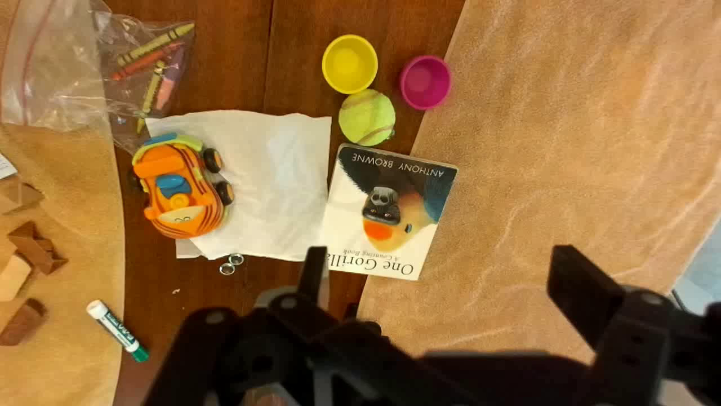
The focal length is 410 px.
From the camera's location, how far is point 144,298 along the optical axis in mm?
570

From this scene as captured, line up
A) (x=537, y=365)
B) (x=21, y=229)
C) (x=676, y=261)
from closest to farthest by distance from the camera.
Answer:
1. (x=537, y=365)
2. (x=21, y=229)
3. (x=676, y=261)

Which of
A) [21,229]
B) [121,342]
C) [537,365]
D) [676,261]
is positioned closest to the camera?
[537,365]

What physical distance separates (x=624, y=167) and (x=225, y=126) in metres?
0.56

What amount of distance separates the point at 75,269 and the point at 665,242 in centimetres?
89.0

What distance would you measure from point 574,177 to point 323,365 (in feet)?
1.99

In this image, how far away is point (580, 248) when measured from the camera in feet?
2.20

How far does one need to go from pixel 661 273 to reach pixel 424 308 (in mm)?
434

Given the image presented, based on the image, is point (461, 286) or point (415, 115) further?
point (461, 286)

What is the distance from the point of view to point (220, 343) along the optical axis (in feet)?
0.32

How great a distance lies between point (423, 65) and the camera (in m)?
0.48

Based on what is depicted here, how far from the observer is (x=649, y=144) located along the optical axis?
598 millimetres

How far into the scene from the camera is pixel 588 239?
26.17 inches

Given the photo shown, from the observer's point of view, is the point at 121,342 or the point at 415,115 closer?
the point at 415,115

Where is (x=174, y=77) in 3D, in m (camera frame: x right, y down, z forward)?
(-0.203, -0.138, 0.445)

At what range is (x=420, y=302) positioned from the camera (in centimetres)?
66.0

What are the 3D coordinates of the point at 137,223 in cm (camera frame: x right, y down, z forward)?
(-28.2, 2.2, 51.6)

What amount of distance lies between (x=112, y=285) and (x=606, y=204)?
72.1cm

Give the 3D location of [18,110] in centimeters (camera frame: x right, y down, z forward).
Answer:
(-34.2, -9.4, 41.1)

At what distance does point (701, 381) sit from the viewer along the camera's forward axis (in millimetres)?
113

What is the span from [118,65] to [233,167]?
6.12 inches

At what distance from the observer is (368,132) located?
461 millimetres

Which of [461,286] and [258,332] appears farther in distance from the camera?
[461,286]
